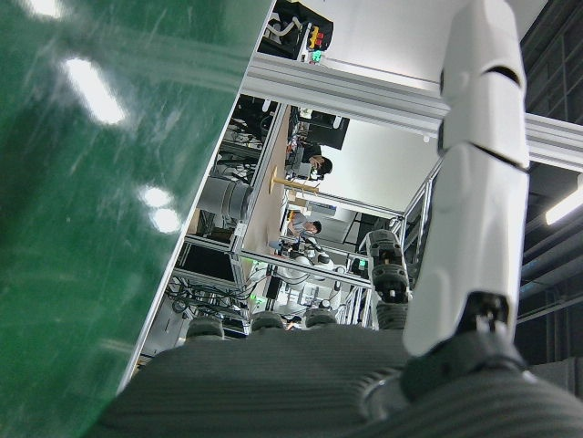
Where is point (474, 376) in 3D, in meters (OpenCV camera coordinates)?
(0.032, 0.027, 0.075)

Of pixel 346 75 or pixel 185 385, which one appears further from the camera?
pixel 346 75

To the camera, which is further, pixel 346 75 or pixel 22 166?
pixel 346 75

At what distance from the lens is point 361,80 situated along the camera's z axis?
1.923ft

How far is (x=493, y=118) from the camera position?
0.087m

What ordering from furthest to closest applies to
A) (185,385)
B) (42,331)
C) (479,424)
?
(42,331) > (185,385) > (479,424)

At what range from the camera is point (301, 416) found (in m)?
0.085

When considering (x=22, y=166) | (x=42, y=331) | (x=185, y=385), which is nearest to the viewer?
(x=185, y=385)

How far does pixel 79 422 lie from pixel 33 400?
0.168 feet

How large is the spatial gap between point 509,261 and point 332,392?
0.147 feet

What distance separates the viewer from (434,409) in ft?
0.248

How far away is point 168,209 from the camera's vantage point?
25.4 centimetres

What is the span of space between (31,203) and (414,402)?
12.0 centimetres

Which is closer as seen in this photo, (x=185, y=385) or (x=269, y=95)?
(x=185, y=385)

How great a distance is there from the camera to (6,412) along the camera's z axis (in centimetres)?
13.9

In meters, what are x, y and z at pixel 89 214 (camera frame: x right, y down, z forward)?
(-0.078, -0.003, 0.163)

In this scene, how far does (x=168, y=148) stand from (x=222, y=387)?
166 mm

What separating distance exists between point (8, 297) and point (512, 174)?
5.52 inches

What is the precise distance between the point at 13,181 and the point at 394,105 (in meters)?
0.539

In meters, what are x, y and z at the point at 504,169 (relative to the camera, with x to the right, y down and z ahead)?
(0.042, -0.010, 0.084)

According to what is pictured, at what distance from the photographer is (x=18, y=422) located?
14.7 cm

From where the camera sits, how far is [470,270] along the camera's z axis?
3.18 inches

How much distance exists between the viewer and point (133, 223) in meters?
0.207
